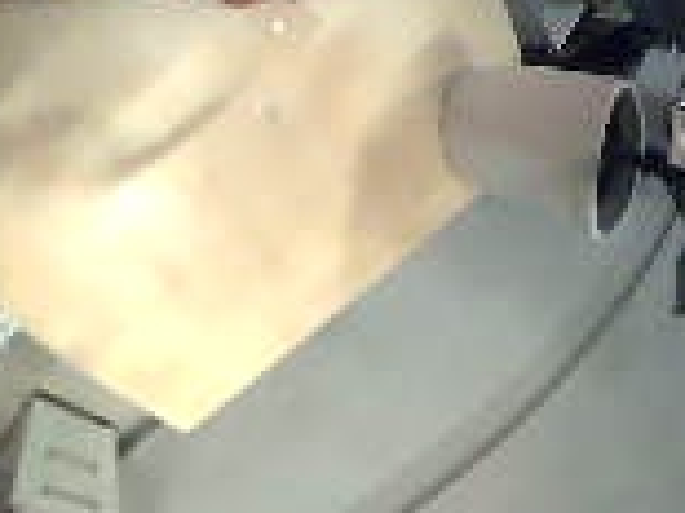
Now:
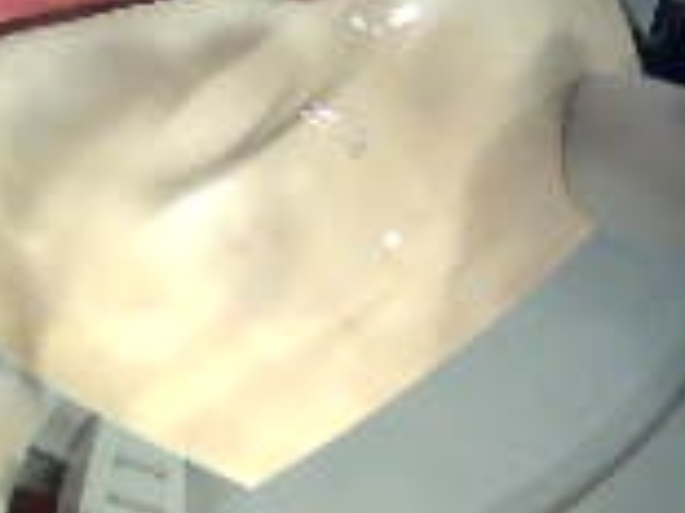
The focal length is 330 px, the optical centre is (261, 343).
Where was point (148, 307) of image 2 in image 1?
[98, 240]
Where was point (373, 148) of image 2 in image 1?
[285, 123]
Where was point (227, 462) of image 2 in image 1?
[165, 403]
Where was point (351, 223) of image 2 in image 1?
[267, 178]
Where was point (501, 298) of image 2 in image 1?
[396, 254]
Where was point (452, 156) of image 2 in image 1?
[348, 132]
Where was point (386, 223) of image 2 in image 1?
[295, 181]
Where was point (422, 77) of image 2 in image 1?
[325, 71]
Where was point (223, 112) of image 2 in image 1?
[174, 86]
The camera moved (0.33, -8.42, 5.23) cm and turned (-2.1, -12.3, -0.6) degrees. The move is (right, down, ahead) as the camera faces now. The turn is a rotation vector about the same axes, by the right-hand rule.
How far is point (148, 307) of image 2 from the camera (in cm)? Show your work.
Match in image 1: (98, 240)
Lens distortion: too large to triangulate
Depth ≈ 27.1 cm
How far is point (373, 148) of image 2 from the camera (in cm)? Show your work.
Match in image 1: (285, 123)
Lens distortion: too large to triangulate
Depth ≈ 21.9 cm
